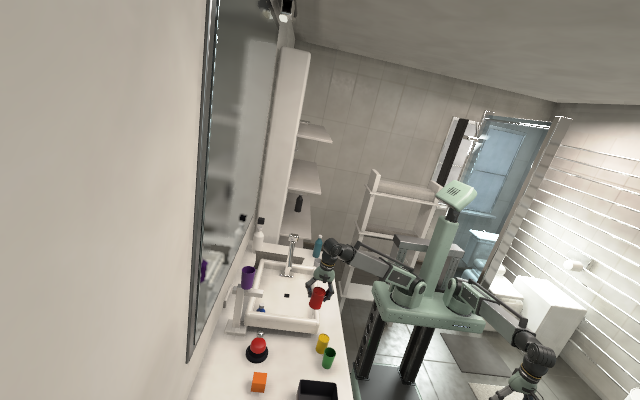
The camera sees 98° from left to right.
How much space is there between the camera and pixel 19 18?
224 millimetres

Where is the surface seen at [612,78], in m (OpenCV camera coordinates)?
(2.131, -0.885, 2.045)

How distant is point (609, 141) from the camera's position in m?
2.910

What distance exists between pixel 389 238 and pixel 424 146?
1.781 meters

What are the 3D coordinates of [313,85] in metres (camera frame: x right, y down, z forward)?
(-0.079, -1.389, 3.404)

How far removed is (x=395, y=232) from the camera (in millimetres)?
2570

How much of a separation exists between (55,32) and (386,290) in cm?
169.4

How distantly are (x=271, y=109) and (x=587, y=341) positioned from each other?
146.98 inches

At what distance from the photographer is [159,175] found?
509mm

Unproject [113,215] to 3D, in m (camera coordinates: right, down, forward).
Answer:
(-0.289, 0.022, 0.393)

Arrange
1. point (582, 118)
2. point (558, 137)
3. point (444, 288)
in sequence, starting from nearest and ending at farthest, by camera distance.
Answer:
point (444, 288)
point (558, 137)
point (582, 118)

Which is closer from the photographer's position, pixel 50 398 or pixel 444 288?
pixel 50 398

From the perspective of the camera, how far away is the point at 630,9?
1.093 meters

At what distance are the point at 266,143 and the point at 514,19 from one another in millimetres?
1652

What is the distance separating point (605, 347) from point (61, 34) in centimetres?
406.6

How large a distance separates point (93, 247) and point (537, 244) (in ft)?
14.413

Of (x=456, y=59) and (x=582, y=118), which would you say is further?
(x=582, y=118)

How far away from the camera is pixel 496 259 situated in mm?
2756

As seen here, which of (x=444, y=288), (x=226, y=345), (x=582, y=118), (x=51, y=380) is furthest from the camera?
(x=582, y=118)

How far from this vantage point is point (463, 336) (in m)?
2.977

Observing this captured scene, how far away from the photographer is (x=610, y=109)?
9.710 ft

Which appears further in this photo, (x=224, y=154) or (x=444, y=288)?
(x=444, y=288)

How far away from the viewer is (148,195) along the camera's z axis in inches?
18.97
